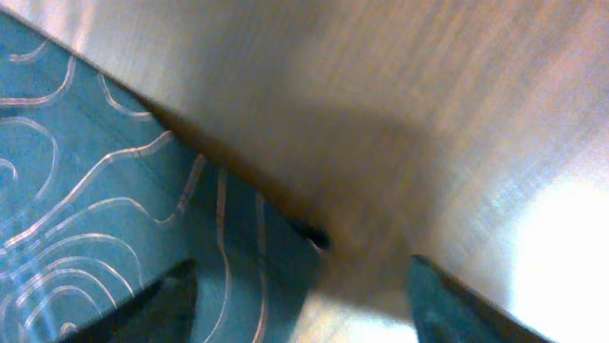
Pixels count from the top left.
* **the surface at column 28, row 159 to the surface at column 403, row 35 dist:** 0.175 m
* **the surface at column 367, row 151 to the surface at column 559, row 95 dist:** 0.050 m
* **the surface at column 158, row 181 to the surface at column 165, row 30 dist:** 0.057 m
